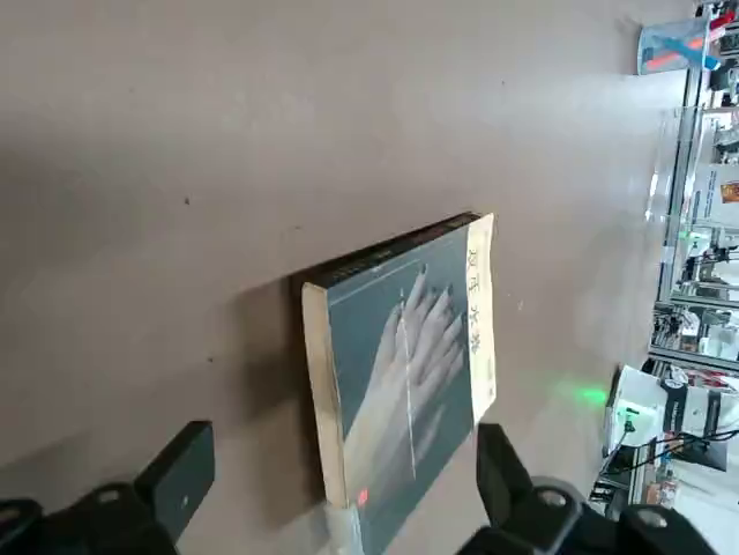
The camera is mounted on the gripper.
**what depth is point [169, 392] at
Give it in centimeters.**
17.1 cm.

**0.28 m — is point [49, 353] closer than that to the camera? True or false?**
True.

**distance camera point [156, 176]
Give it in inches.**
6.2 in.

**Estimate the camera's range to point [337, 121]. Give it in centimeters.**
22.4 cm.

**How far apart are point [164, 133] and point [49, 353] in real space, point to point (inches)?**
3.2 in.

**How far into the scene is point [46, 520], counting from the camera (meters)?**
0.097 m.

